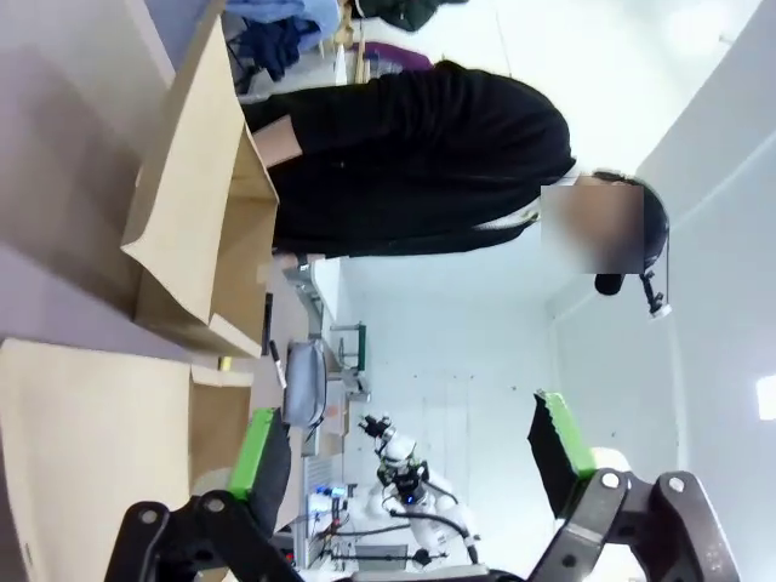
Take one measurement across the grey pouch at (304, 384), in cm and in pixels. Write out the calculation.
Physical size ≈ 21.2 cm
Endpoints: (304, 342), (304, 427)
Size in the image = 427 - 342 = 85 px
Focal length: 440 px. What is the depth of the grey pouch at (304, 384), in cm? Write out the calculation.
Distance = focal length × physical size / size in the image = 440 × 21.2 / 85 = 109.7 cm
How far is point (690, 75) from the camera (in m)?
1.91
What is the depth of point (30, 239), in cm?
24.3
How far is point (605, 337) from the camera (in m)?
2.99
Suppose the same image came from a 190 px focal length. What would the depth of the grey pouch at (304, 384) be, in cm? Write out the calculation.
Distance = focal length × physical size / size in the image = 190 × 21.2 / 85 = 47.4 cm
